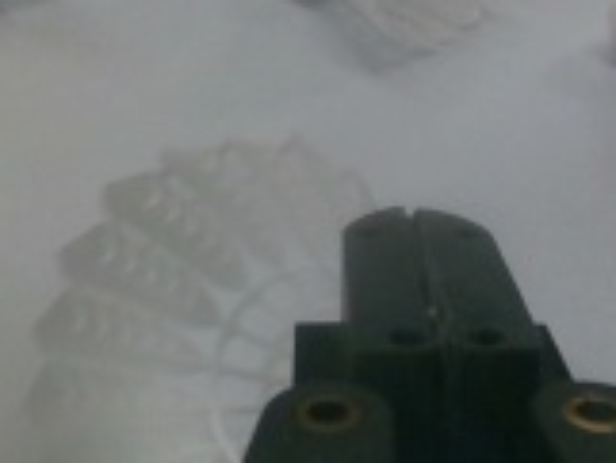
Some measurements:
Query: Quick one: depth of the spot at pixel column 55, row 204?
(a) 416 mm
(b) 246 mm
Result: (b) 246 mm
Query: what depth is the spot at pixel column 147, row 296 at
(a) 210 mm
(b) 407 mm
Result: (a) 210 mm
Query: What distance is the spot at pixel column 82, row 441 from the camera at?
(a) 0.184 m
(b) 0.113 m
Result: (a) 0.184 m
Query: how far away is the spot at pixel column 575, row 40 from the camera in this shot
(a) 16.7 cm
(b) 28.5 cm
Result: (b) 28.5 cm
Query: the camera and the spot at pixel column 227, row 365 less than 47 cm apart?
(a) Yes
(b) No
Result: (a) Yes
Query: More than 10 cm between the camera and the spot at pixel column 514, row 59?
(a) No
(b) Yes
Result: (b) Yes
